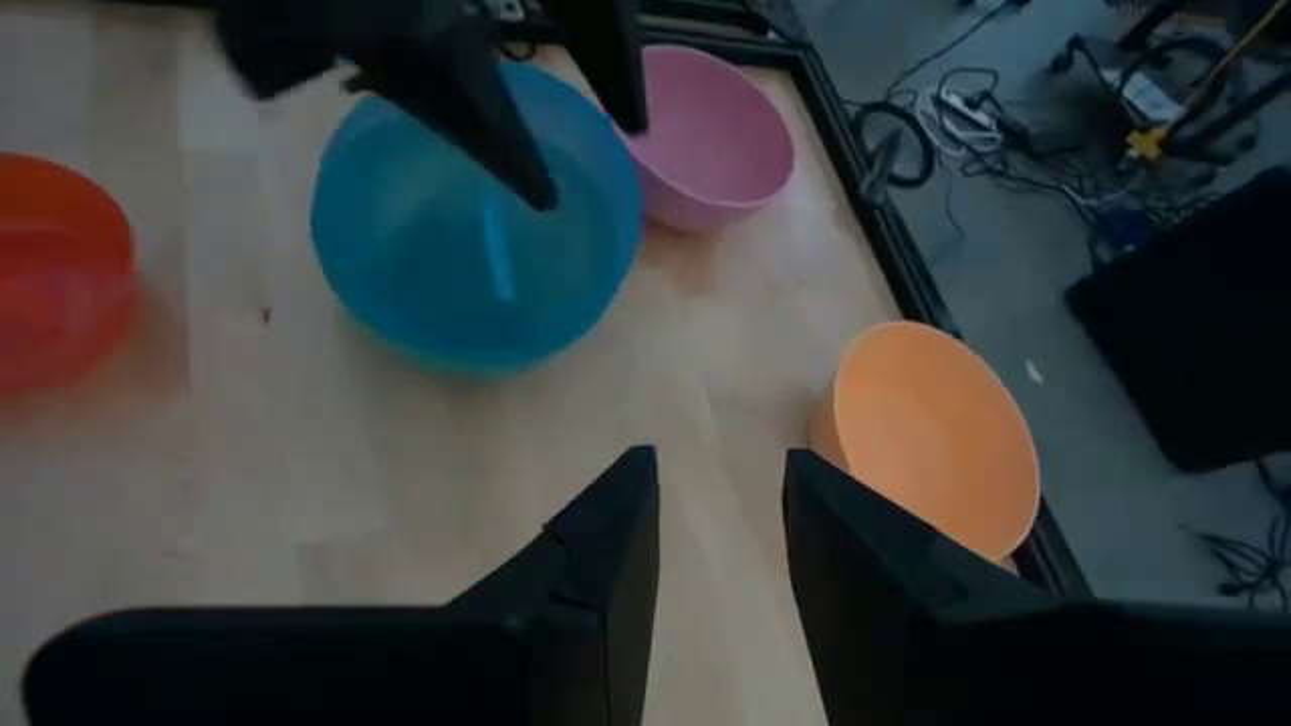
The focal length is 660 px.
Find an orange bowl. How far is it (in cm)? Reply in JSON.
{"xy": [69, 291], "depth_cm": 34.1}
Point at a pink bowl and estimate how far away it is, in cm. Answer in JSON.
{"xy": [715, 150], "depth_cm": 53.5}
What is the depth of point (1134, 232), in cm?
223.5
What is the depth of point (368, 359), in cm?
38.6
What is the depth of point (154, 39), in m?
0.426
